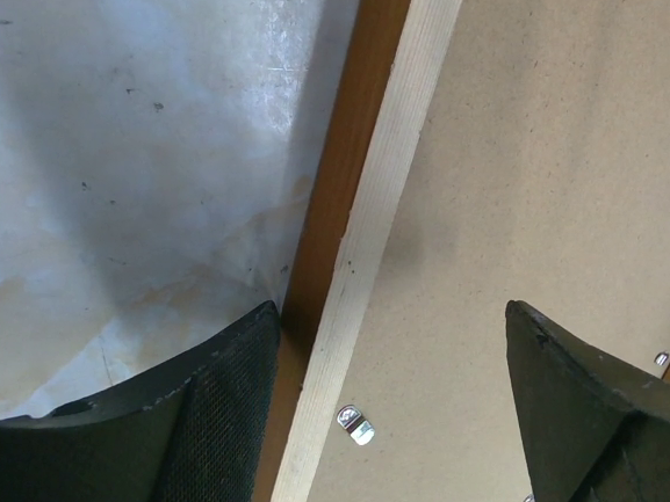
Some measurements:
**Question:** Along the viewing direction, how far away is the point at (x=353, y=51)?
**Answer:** Maybe 0.13 m.

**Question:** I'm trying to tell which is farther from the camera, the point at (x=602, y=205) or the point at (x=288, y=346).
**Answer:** The point at (x=602, y=205), I'd say.

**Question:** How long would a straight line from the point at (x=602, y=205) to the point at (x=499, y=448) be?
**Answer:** Looks like 0.14 m.

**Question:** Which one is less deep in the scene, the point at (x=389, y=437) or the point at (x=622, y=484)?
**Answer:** The point at (x=622, y=484) is nearer.

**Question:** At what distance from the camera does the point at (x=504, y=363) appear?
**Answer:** Around 0.23 m.

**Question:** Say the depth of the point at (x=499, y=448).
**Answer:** Approximately 0.27 m.

